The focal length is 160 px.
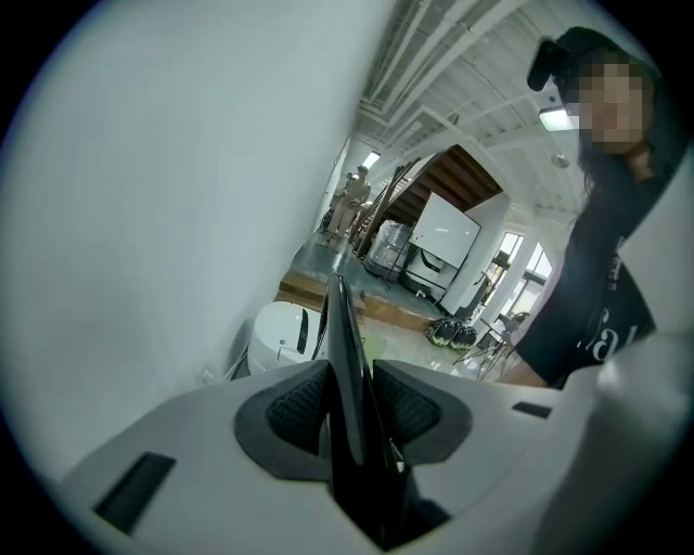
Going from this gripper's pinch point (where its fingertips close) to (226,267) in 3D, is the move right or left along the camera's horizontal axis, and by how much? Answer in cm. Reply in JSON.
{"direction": "left", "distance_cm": 40.8}

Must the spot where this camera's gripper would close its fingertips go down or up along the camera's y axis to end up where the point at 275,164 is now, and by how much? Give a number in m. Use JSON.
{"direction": "up", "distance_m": 0.500}

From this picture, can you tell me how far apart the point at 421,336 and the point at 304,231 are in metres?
2.378

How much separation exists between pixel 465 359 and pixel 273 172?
10.933 feet

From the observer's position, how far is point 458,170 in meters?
2.177

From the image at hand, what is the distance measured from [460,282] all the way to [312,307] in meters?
2.694

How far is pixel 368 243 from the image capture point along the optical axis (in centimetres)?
398.5

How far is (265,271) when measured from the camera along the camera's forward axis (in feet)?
3.166

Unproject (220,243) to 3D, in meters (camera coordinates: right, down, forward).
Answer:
(-0.360, -0.104, 0.389)

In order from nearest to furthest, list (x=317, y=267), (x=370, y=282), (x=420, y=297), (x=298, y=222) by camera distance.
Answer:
1. (x=298, y=222)
2. (x=317, y=267)
3. (x=370, y=282)
4. (x=420, y=297)

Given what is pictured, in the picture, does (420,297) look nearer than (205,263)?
No

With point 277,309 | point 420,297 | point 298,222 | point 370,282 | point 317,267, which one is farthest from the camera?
point 420,297

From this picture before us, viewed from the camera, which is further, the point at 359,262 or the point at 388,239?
the point at 359,262

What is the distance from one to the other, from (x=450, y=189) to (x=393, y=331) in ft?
9.147

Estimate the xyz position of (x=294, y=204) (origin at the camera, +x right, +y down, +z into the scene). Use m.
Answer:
(-0.387, -0.546, 1.088)

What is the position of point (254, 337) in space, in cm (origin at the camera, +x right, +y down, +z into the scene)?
(-38.4, 23.8, 59.8)

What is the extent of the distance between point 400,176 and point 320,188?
2255 mm

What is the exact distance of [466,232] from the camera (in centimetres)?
255.4

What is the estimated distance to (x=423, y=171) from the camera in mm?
2437

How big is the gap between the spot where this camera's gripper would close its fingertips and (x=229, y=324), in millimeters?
734

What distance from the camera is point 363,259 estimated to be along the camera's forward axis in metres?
3.997

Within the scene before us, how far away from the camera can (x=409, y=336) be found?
222.4 centimetres

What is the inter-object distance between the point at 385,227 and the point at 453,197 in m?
1.551

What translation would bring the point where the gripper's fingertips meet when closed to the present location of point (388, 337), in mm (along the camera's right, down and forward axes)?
(510, 686, 1875)

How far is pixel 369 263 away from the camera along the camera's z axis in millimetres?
3253

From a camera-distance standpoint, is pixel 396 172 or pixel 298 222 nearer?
pixel 298 222

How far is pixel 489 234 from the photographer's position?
7.679 feet
